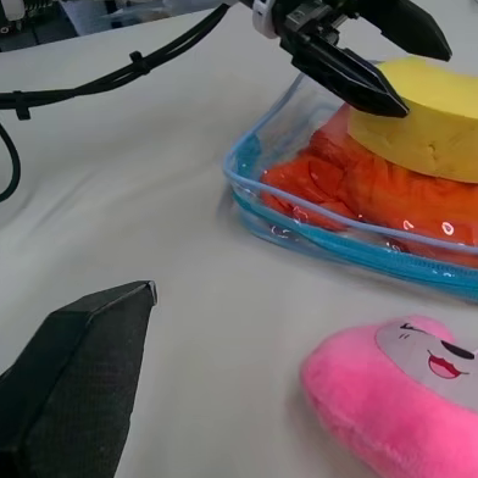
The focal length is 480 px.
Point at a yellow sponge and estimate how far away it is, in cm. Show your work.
Location: (472, 129)
Edges: (448, 178), (468, 77)
Apparent size = √((468 - 448)² + (178 - 77)²) = 103 px
True size ≈ 6.3 cm
Distance = focal length × true size / apparent size = 480 × 6.3 / 103 = 29.4 cm
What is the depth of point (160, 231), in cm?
33.4
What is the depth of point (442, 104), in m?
0.273
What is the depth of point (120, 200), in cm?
36.3
